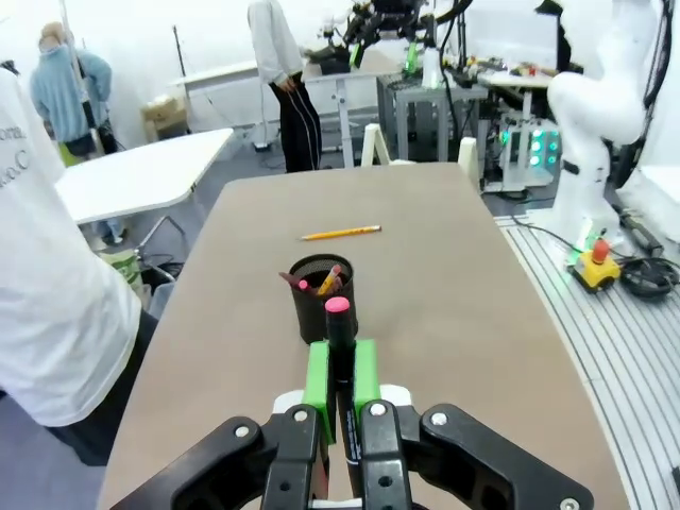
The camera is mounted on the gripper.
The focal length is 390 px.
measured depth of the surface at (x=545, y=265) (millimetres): 796
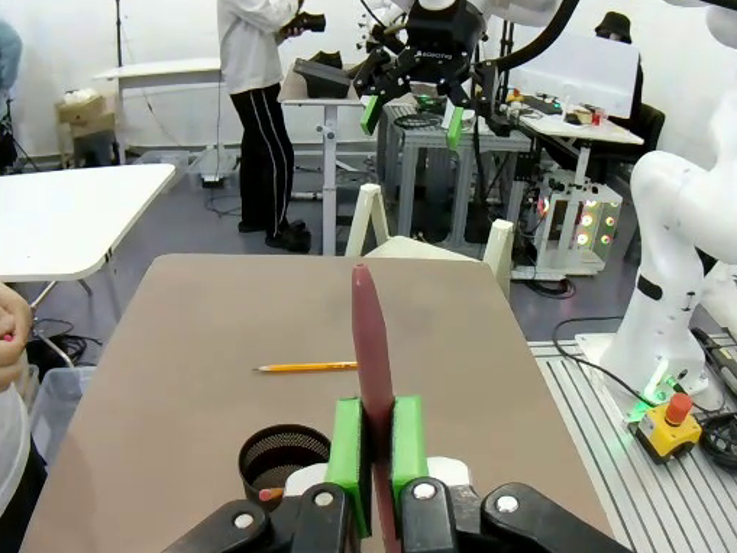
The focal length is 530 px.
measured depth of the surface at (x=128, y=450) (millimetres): 521
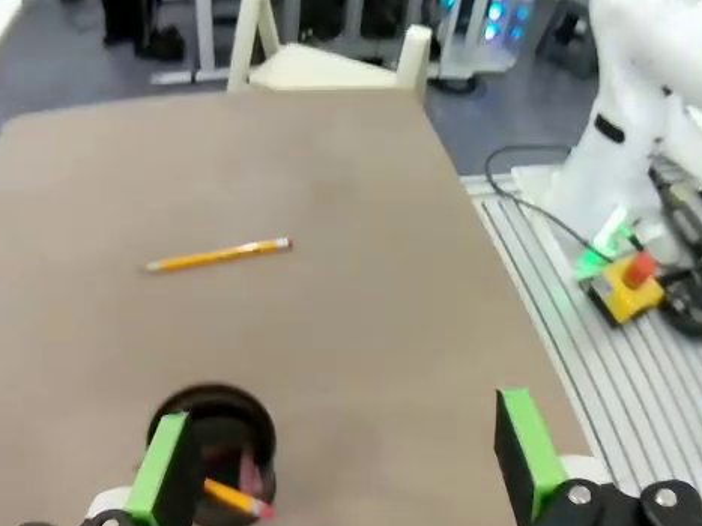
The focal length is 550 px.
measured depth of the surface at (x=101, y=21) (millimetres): 2721
